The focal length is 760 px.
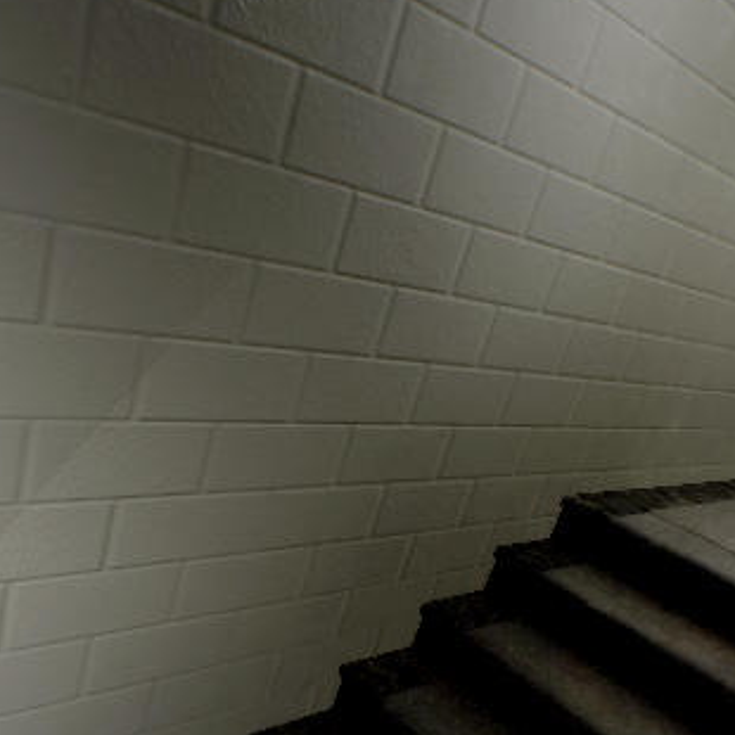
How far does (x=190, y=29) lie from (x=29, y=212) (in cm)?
38

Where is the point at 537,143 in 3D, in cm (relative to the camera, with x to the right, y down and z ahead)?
(37, -49, 198)

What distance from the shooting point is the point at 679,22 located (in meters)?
2.20

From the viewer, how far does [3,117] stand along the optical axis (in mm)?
1118

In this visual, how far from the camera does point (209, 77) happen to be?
1.33m

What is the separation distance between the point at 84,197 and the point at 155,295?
0.69 feet

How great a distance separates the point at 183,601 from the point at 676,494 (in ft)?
7.62

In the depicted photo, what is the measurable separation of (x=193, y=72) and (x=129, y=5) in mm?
137

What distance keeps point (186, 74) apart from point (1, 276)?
439 mm

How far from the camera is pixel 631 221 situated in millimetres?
2392

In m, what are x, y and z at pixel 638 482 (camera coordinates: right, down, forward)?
(1.06, 0.48, 3.15)

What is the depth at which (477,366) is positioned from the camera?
2126mm

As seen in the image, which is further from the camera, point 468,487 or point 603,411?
point 603,411

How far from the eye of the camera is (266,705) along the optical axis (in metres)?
2.00

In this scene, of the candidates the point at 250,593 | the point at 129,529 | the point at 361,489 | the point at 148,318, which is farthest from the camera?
the point at 361,489

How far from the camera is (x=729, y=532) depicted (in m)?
2.92

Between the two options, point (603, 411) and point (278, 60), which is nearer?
point (278, 60)

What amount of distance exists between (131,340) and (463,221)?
87cm

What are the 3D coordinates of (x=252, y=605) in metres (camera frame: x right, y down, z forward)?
(-0.29, 0.60, 1.82)

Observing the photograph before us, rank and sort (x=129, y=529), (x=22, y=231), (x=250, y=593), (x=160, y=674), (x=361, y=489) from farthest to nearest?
(x=361, y=489)
(x=250, y=593)
(x=160, y=674)
(x=129, y=529)
(x=22, y=231)

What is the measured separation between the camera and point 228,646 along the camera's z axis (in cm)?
181

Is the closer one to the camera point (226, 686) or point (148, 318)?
point (148, 318)

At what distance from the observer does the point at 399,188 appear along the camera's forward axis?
171 cm
